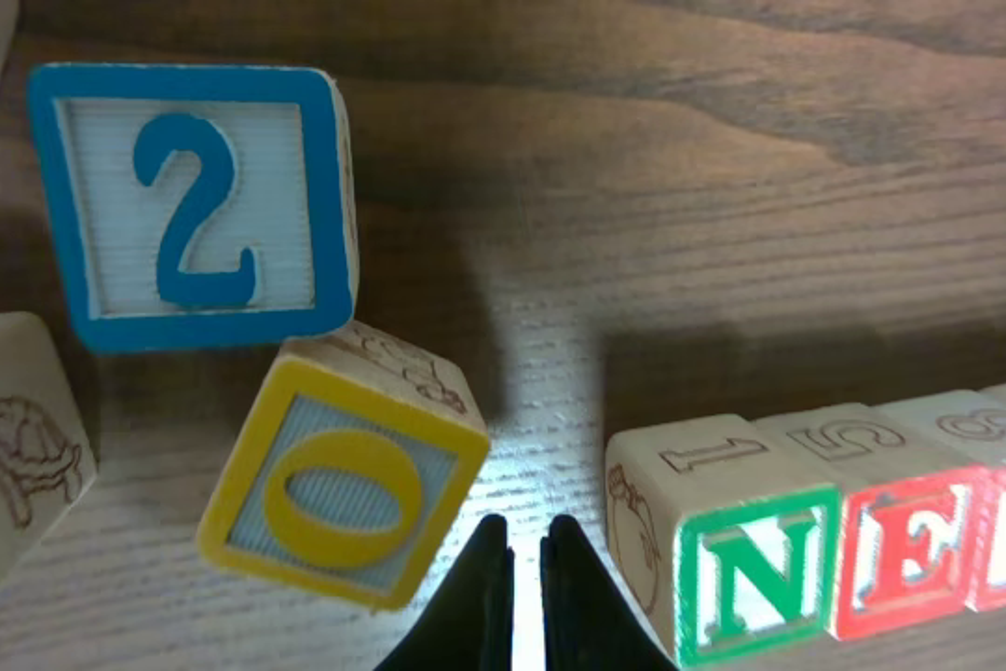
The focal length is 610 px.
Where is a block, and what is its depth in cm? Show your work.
Position in the image: (362, 444)
Edge pixels: (244, 424), (453, 517)
Apparent span = √((453 − 244)² + (517 − 424)²) = 229 px
Actual span ≈ 2.9 cm
Depth = focal length × actual span / apparent span = 610 × 2.9 / 229 = 7.7 cm
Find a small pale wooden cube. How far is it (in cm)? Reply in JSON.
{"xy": [6, 453], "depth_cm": 7.6}
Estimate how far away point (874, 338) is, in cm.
12.9
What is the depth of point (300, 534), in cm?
7.8
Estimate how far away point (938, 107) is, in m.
0.118
